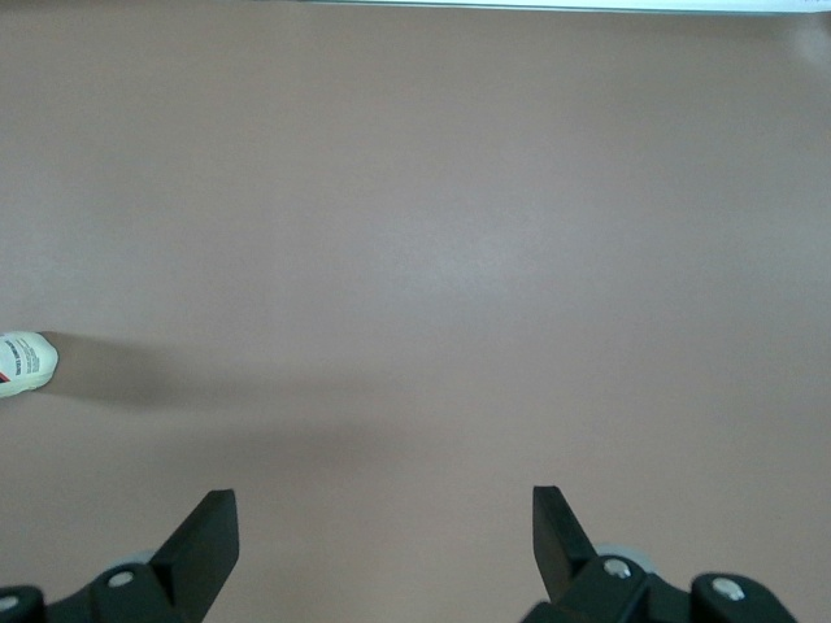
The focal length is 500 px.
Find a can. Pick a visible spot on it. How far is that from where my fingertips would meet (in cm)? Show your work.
Where the fingertips would meet: pixel (385, 496), depth ≈ 16.4 cm
Can: pixel (25, 364), depth ≈ 54.7 cm
Ahead = object depth - fingertip depth = 54.7 - 16.4 = 38.3 cm
Right of the fingertips ≈ -42.2 cm
Down from the fingertips ≈ -0.4 cm
Distance = sqrt(ahead^2 + right^2 + down^2) = sqrt(38.3^2 + (-42.2)^2 + (-0.4)^2) = 57.0 cm
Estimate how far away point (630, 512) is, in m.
0.647
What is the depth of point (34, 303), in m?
0.603
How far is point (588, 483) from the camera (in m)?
0.644
